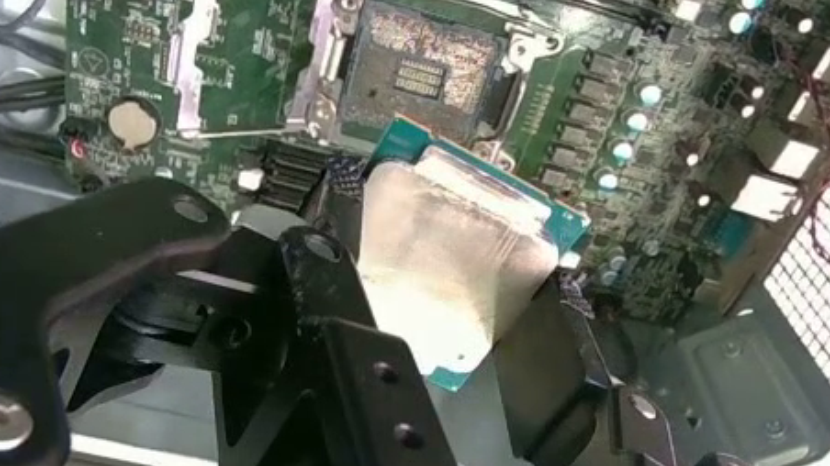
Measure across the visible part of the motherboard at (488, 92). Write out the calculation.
True span ≈ 29.9 cm
Endpoints: (68, 92), (785, 92)
Span in the image = 785 - 68 = 717 px
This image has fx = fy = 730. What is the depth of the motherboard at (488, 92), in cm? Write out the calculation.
Depth = focal length · true span / span in the image = 730 · 29.9 / 717 = 30.4 cm
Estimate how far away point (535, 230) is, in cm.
14.3
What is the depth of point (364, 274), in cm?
14.8
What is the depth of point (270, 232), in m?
0.121
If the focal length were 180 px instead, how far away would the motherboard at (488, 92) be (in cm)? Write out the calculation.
Depth = focal length · true span / span in the image = 180 · 29.9 / 717 = 7.5 cm
